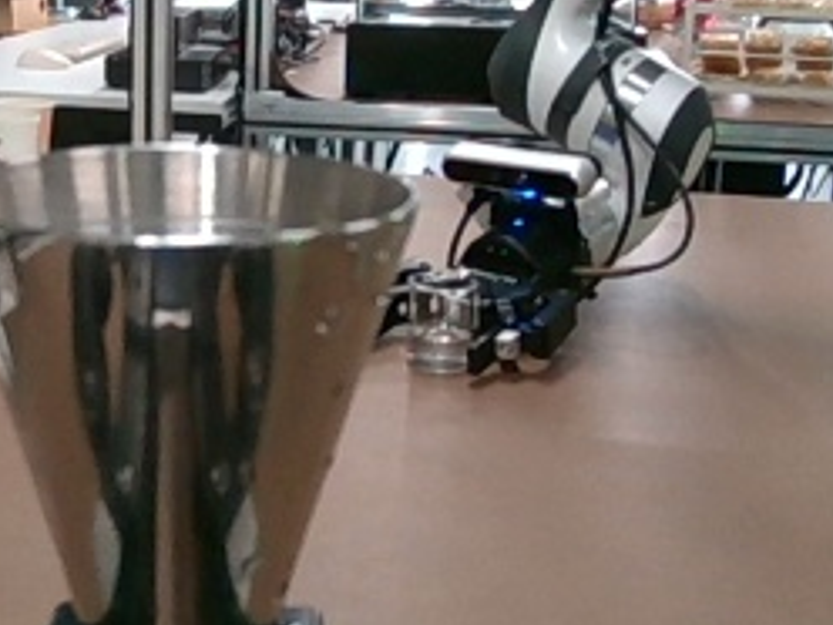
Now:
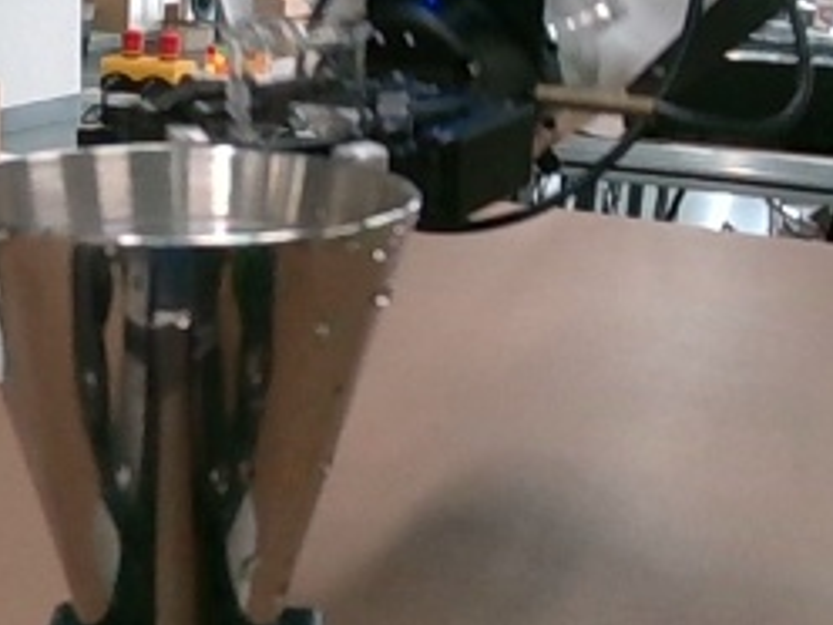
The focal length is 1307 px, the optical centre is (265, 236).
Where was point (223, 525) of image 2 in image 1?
on the gripper
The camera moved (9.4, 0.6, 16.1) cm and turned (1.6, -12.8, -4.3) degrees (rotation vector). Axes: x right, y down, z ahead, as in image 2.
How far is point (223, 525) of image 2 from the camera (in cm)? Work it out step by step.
In image 1: it moves with the camera, so can't triangulate
Estimated depth: about 11.7 cm
